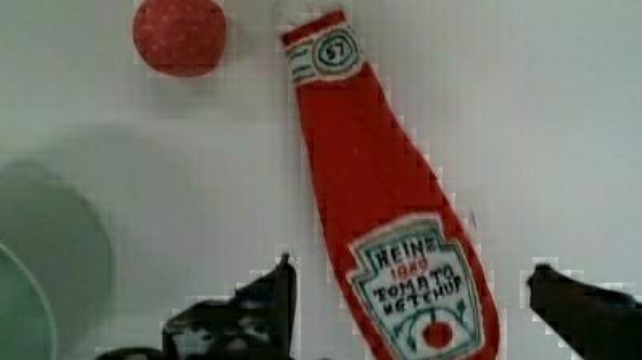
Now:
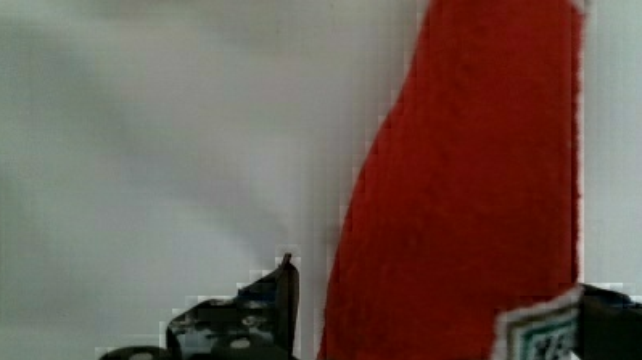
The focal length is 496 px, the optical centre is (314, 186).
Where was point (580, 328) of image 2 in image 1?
on the gripper
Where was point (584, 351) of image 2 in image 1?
on the gripper
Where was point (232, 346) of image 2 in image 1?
on the gripper
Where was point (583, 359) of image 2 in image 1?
on the gripper
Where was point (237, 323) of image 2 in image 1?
on the gripper
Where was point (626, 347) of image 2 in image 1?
on the gripper
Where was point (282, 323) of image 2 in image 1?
on the gripper
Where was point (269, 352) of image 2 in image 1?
on the gripper
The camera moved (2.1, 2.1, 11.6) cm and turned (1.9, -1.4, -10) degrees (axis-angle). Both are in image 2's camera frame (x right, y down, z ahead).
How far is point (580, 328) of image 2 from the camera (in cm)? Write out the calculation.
In image 1: it moves with the camera, so can't triangulate
Estimated depth ~ 14.6 cm
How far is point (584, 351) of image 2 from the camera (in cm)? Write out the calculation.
In image 1: it moves with the camera, so can't triangulate
Estimated depth ~ 14.3 cm
